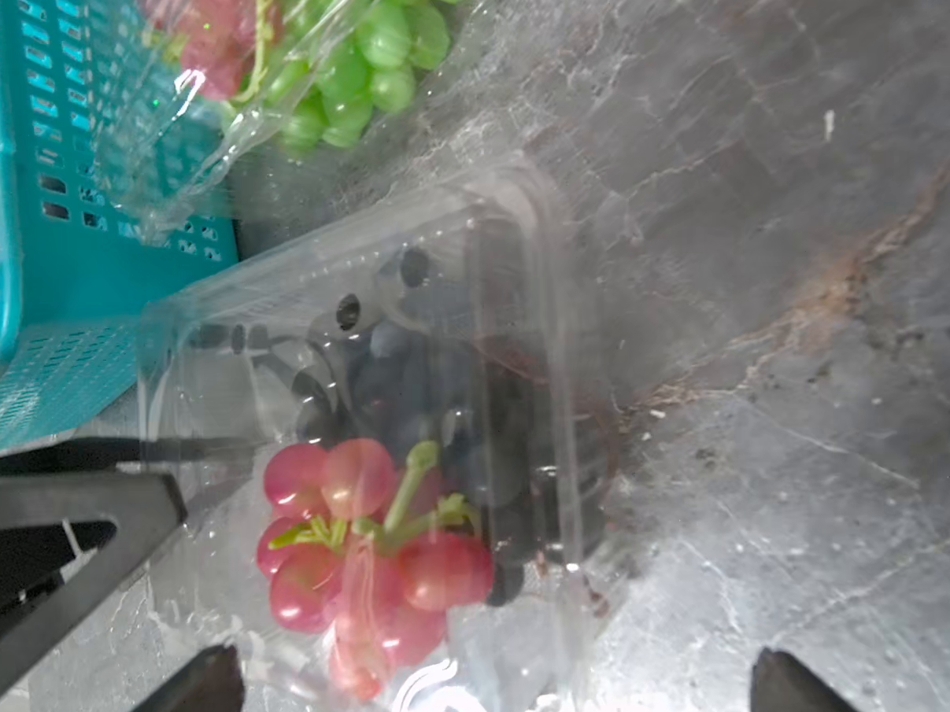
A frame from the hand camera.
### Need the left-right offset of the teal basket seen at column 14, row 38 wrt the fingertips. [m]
left by 0.187 metres

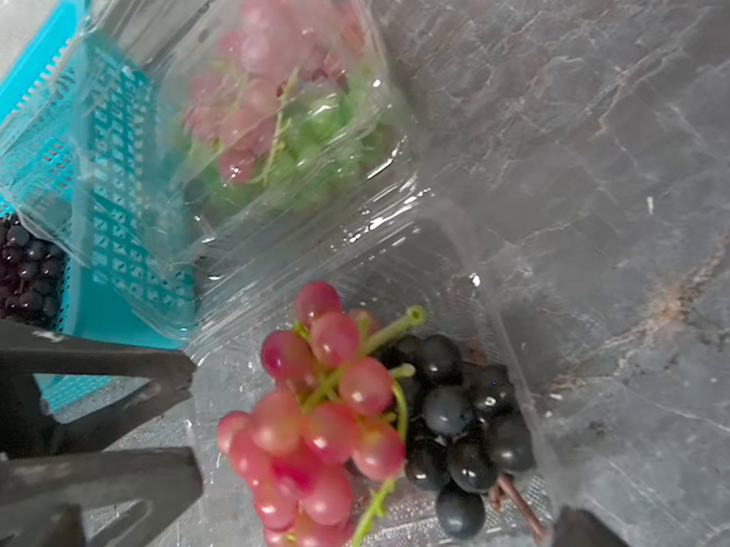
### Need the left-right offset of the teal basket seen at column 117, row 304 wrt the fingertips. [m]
left by 0.118 metres

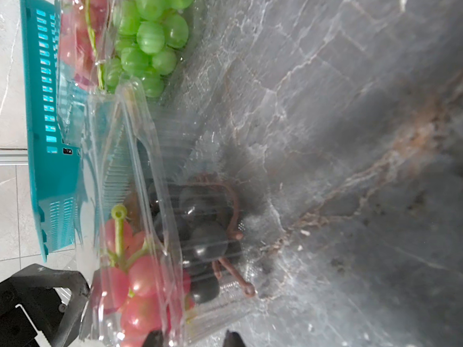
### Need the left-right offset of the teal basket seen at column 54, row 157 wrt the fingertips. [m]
left by 0.136 metres

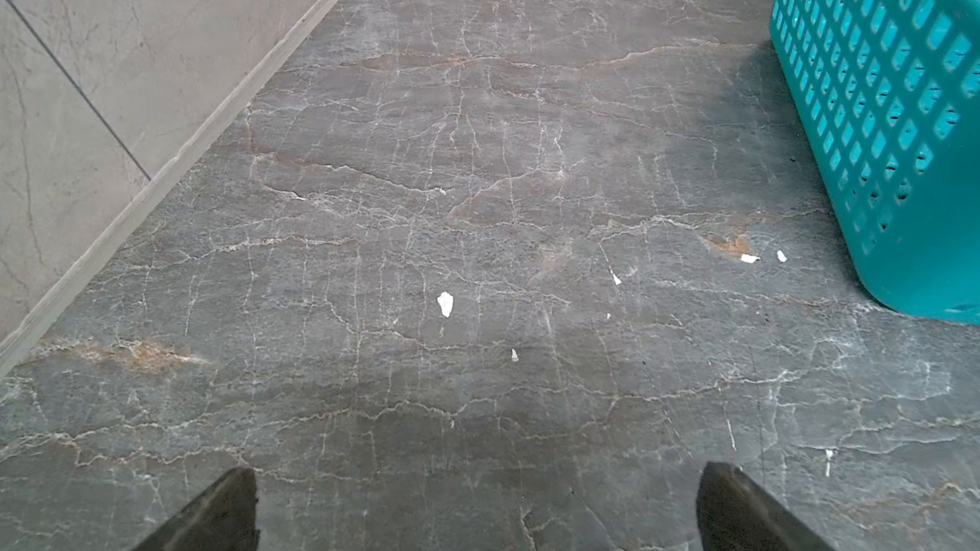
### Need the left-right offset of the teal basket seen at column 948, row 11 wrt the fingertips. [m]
right by 0.119 metres

